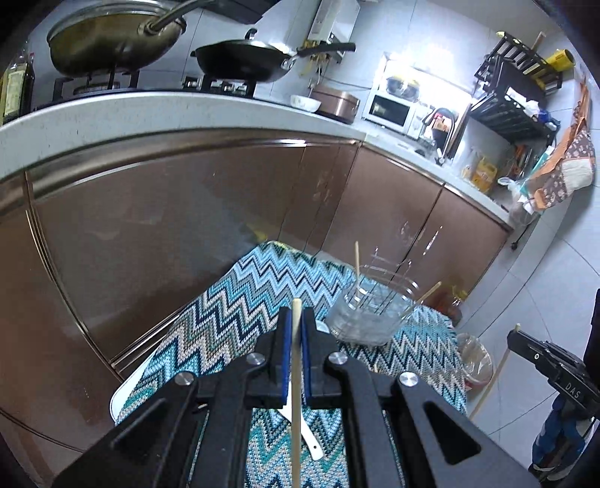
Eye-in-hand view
Prompt: How far do you reckon pixel (260,64) is from pixel (250,77)? [inches]
Response: Approximately 2.5 inches

Prompt: If I'm looking through this camera, how far away is pixel (442,178)? [inches]
Response: Approximately 34.8 inches

Prompt: Find which of pixel (306,269) and pixel (344,59) lies farther from the camera.
Response: Pixel (344,59)

Prompt: Does pixel (117,363) appear closer to the camera than pixel (250,77) in this picture?
Response: Yes

Prompt: What depth would a depth sensor at the camera report for pixel (350,225)? [inches]
Response: Approximately 48.2 inches

Prompt: the depth at pixel (260,64)? [inches]
Response: Approximately 18.7 inches

Prompt: How far apart are pixel (306,269) and pixel (117,363) in real space, point to point? [inches]
Response: Approximately 18.6 inches

